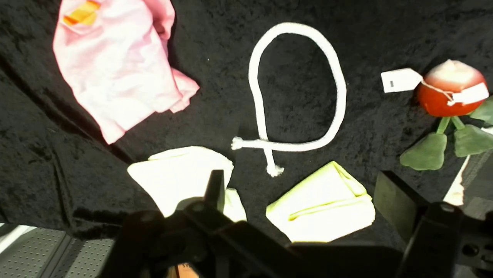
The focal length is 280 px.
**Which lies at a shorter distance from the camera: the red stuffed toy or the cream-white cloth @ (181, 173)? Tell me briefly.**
The red stuffed toy, it seems.

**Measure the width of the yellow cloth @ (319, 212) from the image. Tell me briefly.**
Looks like 0.177 m.

